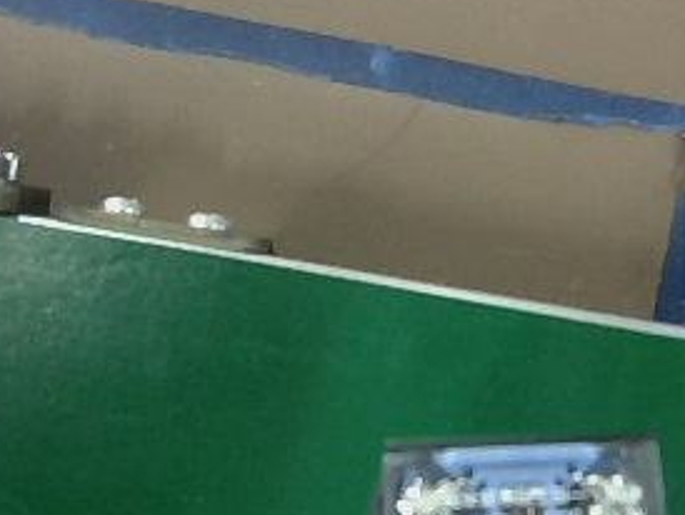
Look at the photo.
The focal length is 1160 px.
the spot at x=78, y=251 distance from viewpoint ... 19.5cm
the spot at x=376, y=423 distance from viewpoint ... 19.7cm
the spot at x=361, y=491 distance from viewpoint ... 19.7cm
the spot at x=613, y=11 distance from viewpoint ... 26.7cm
